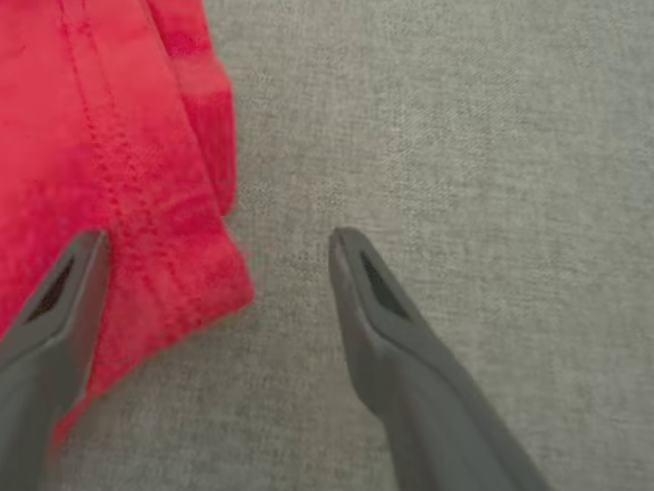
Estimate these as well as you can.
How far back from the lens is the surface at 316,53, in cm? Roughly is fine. 14 centimeters
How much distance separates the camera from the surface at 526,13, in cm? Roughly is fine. 16 centimeters
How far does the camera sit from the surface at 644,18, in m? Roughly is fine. 0.16 meters
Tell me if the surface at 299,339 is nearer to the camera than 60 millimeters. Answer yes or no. No
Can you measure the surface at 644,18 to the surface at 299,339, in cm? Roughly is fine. 14 centimeters
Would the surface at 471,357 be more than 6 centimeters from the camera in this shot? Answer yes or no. Yes
